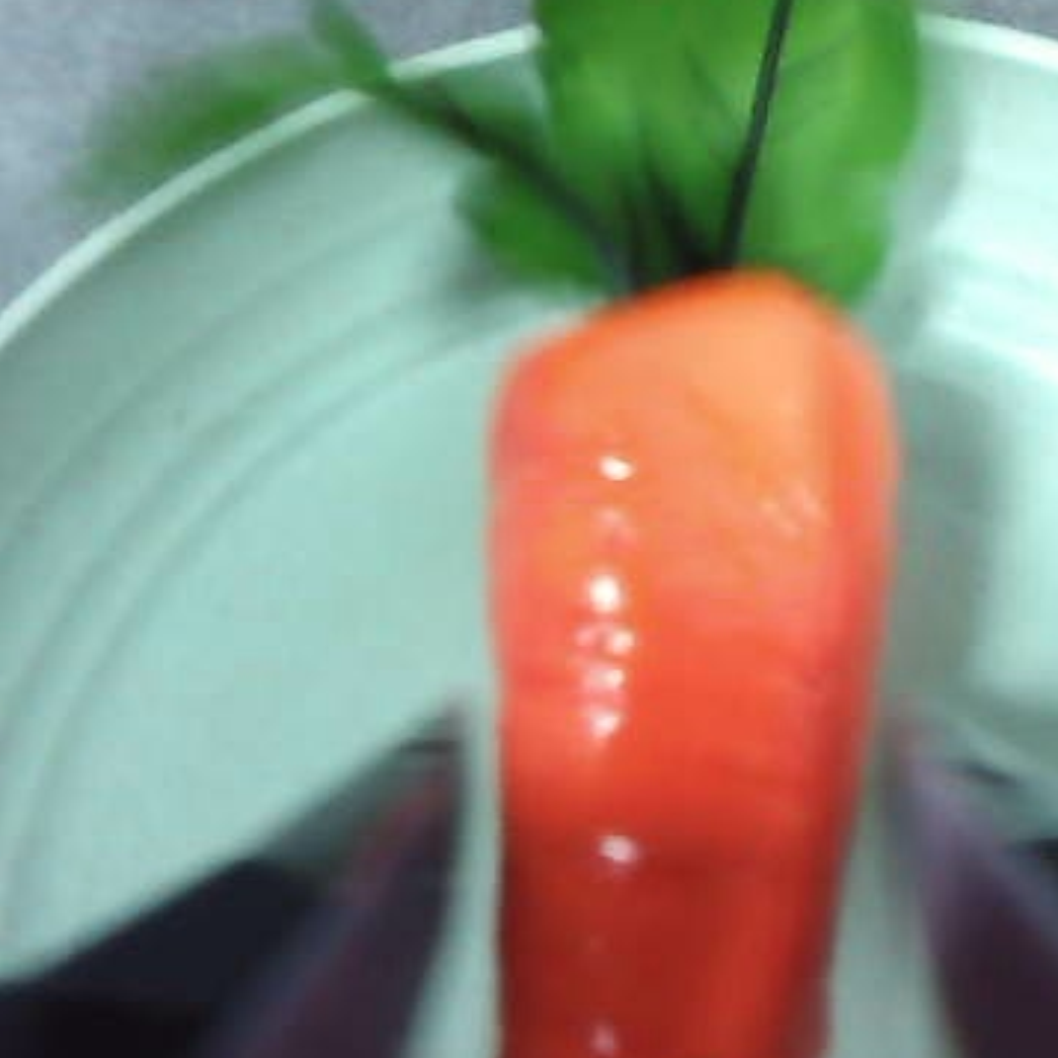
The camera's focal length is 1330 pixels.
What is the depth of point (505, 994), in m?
0.109
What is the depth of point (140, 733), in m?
0.160
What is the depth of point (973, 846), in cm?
10.6
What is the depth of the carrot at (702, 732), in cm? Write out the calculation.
Real size ≈ 3.0 cm
Endpoints: (502, 732), (863, 732)
Size in pixels = 863 − 502 = 361 px
Depth = focal length × real size ÷ size in pixels = 1330 × 3.0 ÷ 361 = 11.1 cm
